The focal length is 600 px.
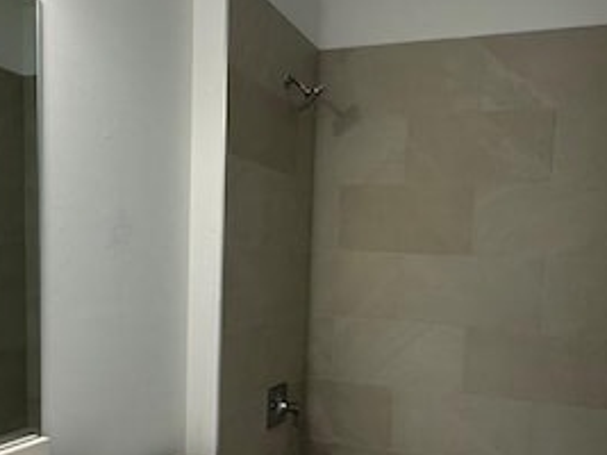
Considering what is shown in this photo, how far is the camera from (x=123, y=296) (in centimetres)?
170

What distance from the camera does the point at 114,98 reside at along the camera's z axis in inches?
66.7

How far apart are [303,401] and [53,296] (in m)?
1.43

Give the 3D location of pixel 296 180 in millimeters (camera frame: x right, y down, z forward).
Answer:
(-22, -167, 2498)

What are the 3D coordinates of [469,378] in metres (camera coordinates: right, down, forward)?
(0.70, 0.64, 2.39)

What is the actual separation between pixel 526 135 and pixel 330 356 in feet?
4.00

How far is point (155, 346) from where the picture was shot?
182 centimetres

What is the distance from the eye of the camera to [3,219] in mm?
1391

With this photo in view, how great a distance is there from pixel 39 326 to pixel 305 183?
4.54 feet

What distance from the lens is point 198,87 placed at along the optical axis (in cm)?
200

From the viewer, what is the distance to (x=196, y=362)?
195cm

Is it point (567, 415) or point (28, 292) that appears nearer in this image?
point (28, 292)

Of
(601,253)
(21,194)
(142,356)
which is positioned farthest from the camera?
(601,253)

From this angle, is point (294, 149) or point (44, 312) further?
point (294, 149)

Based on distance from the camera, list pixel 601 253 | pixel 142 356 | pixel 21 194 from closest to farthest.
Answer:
pixel 21 194 < pixel 142 356 < pixel 601 253

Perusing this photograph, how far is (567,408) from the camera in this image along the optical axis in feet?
7.30

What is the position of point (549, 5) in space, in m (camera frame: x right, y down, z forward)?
(0.93, -0.81, 2.36)

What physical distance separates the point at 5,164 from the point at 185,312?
0.75 meters

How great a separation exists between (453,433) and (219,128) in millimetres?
1537

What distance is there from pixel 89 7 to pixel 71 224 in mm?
543

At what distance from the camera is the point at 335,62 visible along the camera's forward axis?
2.68m

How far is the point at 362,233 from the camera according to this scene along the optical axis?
8.52ft

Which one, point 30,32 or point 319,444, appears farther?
point 319,444
